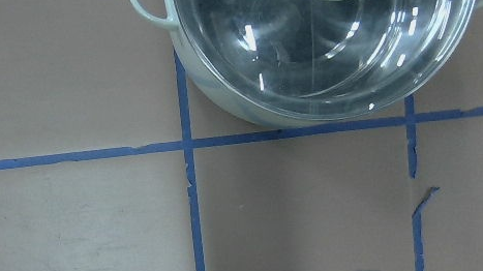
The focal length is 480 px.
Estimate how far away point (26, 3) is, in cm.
51.0
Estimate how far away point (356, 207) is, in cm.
52.2
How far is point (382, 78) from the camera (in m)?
0.40
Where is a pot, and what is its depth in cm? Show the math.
Position in the image: (246, 98)
Edge pixels: (153, 24), (468, 24)
Size in pixels = 468 − 153 = 315 px
Actual size ≈ 24.2 cm
Distance = focal length × actual size / size in pixels = 480 × 24.2 / 315 = 36.9 cm
